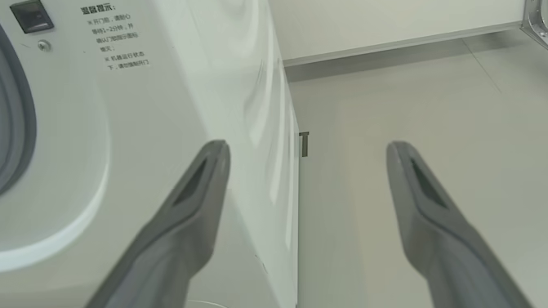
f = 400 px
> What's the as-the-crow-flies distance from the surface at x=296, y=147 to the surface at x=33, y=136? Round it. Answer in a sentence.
The distance from the surface at x=296, y=147 to the surface at x=33, y=136 is 53 centimeters.
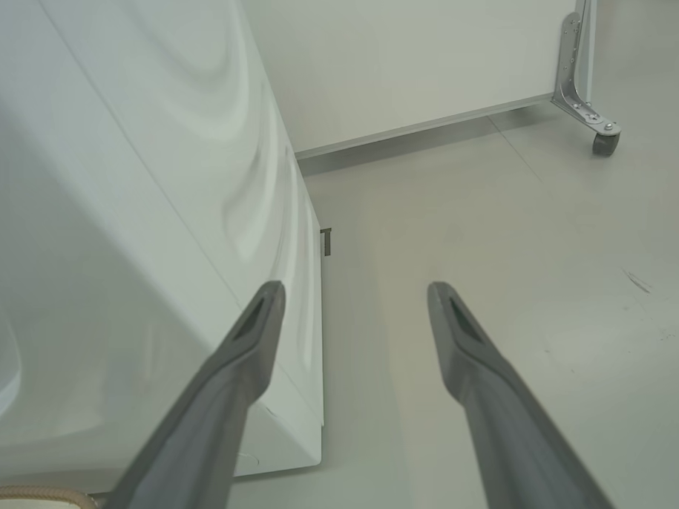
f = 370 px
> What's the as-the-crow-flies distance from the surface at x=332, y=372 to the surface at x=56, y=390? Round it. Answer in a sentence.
The distance from the surface at x=332, y=372 to the surface at x=56, y=390 is 35 centimeters.
